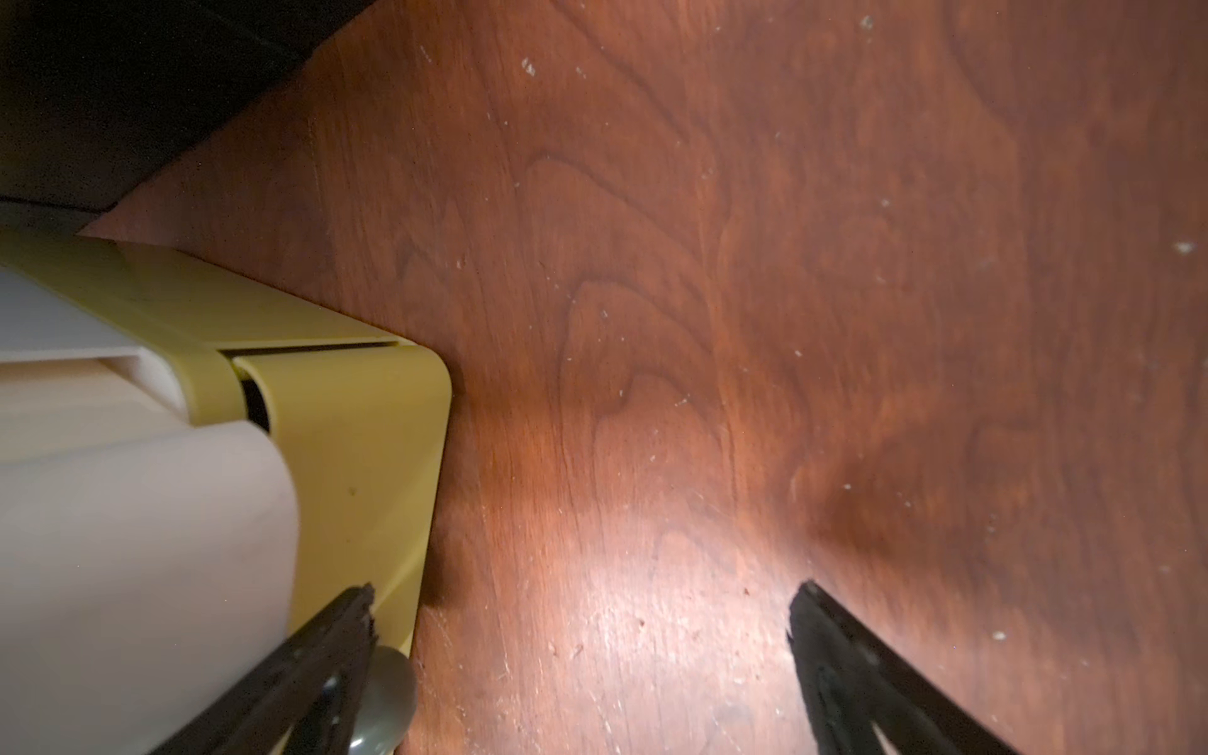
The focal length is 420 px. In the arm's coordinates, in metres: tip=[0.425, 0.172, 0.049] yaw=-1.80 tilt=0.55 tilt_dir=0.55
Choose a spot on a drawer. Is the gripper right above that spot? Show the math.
Drawer: at (130, 555)
Spot straight below the gripper: (637, 538)
Gap right in the picture ≈ -0.054 m
Gap up in the picture ≈ 0.025 m, after correcting for the viewing angle (in raw pixels, the point is below the landing spot)
Picture right, in the arm's axes = (cos(yaw), sin(yaw)) = (cos(-1.80), sin(-1.80)) = (-0.227, -0.974)
Picture up, in the arm's axes = (-sin(yaw), cos(yaw)) = (0.974, -0.227)
Move = gap right * picture right + gap up * picture up = -0.054 * (-0.227, -0.974) + 0.025 * (0.974, -0.227) = (0.037, 0.047) m
Target = tip + move = (0.425, 0.172) + (0.037, 0.047) = (0.462, 0.219) m
Distance to move = sqrt(0.037^2 + 0.047^2) = 0.060 m
Lined up (within 0.02 m)? 0.060 >= 0.02, so no
